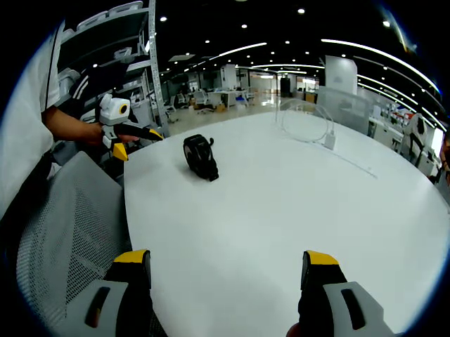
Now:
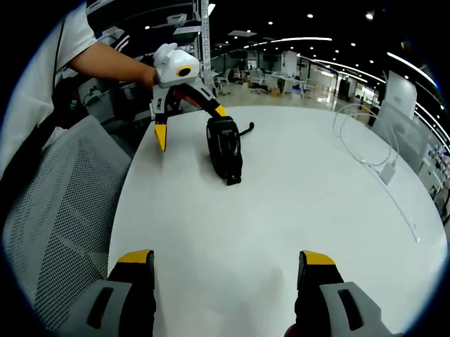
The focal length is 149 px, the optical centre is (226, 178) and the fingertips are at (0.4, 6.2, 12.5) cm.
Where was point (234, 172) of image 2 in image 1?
[212, 171]
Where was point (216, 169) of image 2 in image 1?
[198, 173]
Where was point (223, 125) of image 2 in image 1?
[196, 140]
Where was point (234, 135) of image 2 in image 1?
[207, 145]
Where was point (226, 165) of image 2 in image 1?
[205, 167]
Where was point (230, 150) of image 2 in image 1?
[206, 156]
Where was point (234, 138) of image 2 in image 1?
[207, 147]
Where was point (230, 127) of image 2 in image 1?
[202, 140]
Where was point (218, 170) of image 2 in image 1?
[200, 173]
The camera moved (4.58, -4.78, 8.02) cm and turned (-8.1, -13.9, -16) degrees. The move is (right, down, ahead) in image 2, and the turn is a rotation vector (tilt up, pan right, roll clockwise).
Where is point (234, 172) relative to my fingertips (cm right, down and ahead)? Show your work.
Same point in image 1: (212, 171)
Lens distortion: small
Corrected for the turn = (212, 171) rotated by (8.1, 13.9, 16) degrees = (254, 151)
Shift in y = 151 - 172 = -21 px
Pixels from centre = 151 - 178 = -27 px
Depth = (focal length · move down - pixels from centre · move ahead) / shift = (149 · (-4.78) - (-27) · 8.02) / (-21) = (-712.22 - (-216.54)) / (-21) = -495.68 / (-21) = 23.6 cm
Right of the camera = (x - centre x) · depth / focal length = (234 - 226) · 23.6 / 149 = 1.3 cm
Down from the camera = (y - centre y) · depth / focal length = (172 - 178) · 23.6 / 149 = -1.0 cm
Offset = (right, down, depth) - fingertips = (1.3, -1.0, 23.6) - (0.4, 6.2, 12.5) = (0.9, -7.2, 11.1) cm
Between the fingers? no
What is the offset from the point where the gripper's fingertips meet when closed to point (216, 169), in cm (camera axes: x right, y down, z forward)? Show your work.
Same point in image 1: (198, 173)
Lens distortion: small
Corrected for the turn = (198, 173) rotated by (8.1, 13.9, 16) degrees = (239, 150)
Shift in x = 239 - 216 = 23 px
Pixels from centre = 239 - 226 = 13 px
Depth = (focal length · move right - pixels from centre · move ahead) / shift = (149 · 4.58 - 13 · 8.02) / 23 = (682.42 - 104.26) / 23 = 578.16 / 23 = 25.1 cm
Right of the camera = (x - centre x) · depth / focal length = (216 - 226) · 25.1 / 149 = -1.7 cm
Down from the camera = (y - centre y) · depth / focal length = (169 - 178) · 25.1 / 149 = -1.5 cm
Offset = (right, down, depth) - fingertips = (-1.7, -1.5, 25.1) - (0.4, 6.2, 12.5) = (-2.1, -7.7, 12.6) cm
Between the fingers? no
